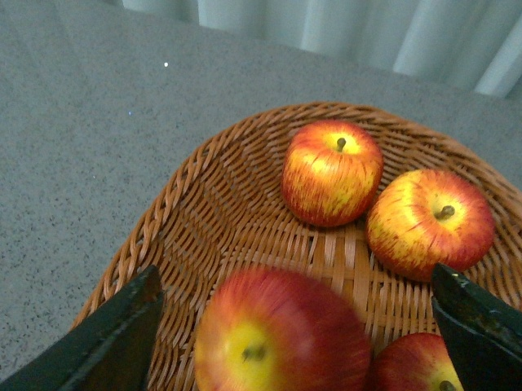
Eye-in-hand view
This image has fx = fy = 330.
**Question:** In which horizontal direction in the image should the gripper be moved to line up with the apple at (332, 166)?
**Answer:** right

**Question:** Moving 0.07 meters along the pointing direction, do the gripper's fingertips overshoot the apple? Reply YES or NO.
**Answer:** NO

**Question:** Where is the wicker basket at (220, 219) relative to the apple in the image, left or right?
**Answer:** left

